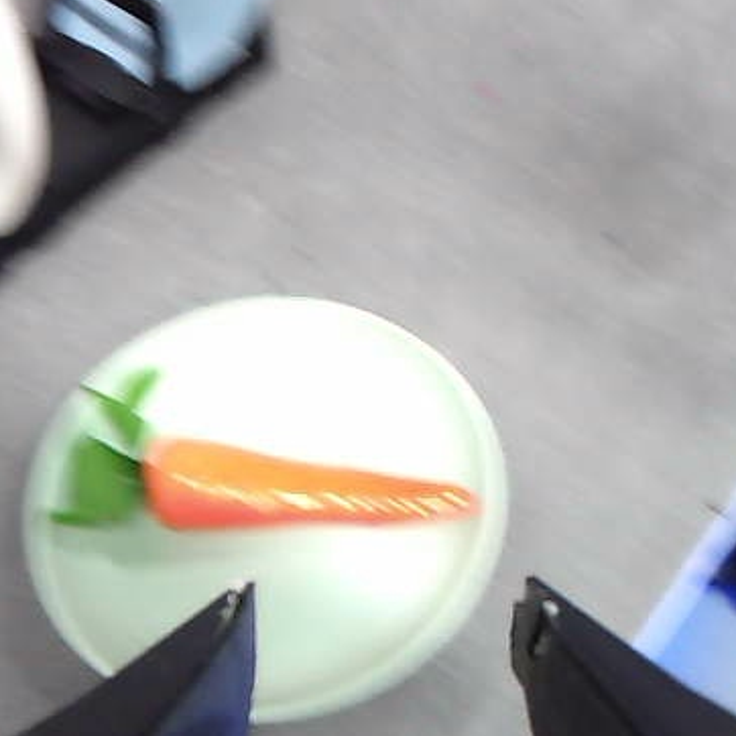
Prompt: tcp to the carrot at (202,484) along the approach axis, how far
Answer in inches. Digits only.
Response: 9.9

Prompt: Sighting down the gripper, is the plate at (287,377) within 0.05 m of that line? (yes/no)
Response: No.

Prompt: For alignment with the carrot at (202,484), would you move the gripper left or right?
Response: left

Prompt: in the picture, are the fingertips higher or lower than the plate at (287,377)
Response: Lower.

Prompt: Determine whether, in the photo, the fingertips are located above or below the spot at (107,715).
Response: Above.

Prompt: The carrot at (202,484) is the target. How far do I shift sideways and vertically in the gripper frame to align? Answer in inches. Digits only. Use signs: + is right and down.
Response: (-3.2, 3.7)

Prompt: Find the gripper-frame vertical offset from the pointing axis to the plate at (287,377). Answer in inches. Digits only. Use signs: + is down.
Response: 2.6

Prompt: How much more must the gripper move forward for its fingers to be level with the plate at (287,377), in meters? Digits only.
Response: 0.318

